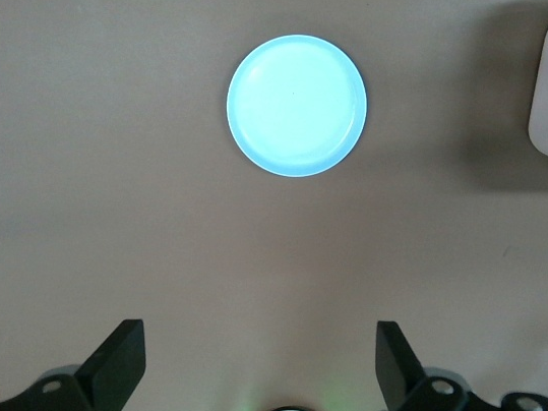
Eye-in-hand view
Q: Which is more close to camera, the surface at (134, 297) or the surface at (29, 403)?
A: The surface at (29, 403).
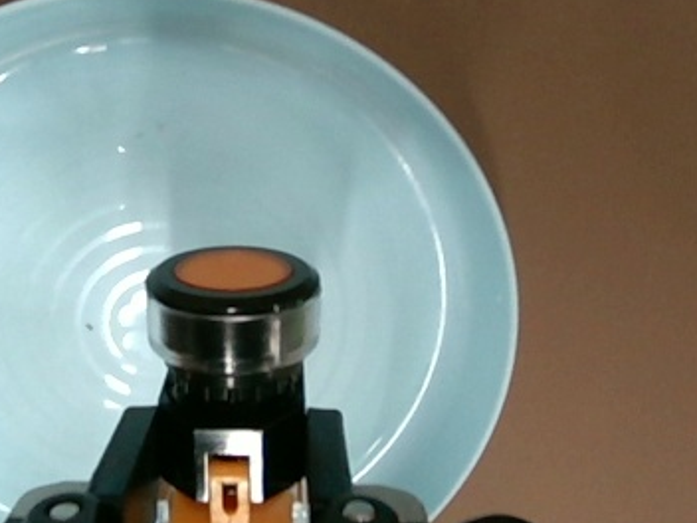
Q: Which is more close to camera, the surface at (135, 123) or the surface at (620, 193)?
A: The surface at (135, 123).
